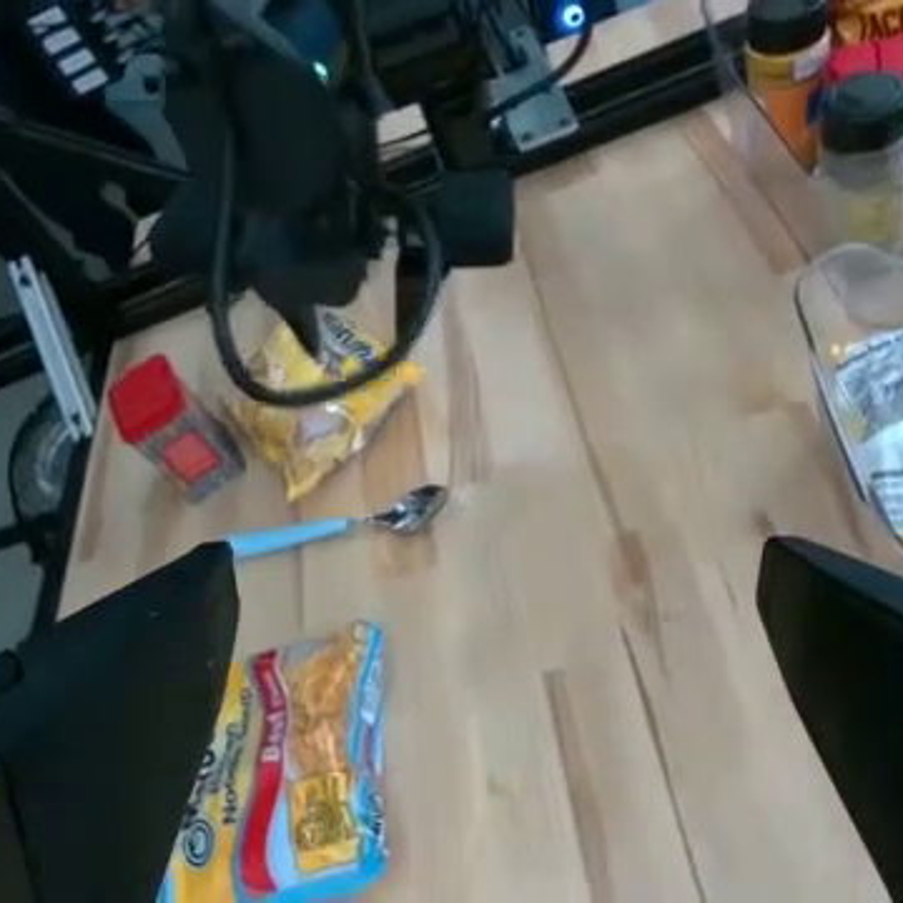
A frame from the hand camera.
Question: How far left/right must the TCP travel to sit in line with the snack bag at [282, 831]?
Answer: 3.2 inches to the left

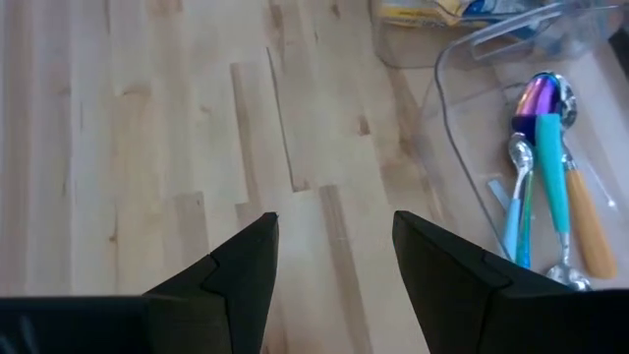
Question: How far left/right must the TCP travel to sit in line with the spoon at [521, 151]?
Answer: 7.3 inches to the right

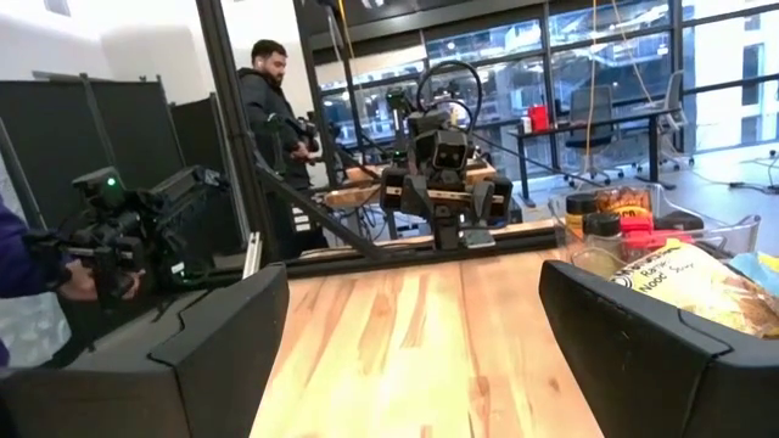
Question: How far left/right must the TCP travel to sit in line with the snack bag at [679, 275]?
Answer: 9.5 inches to the right

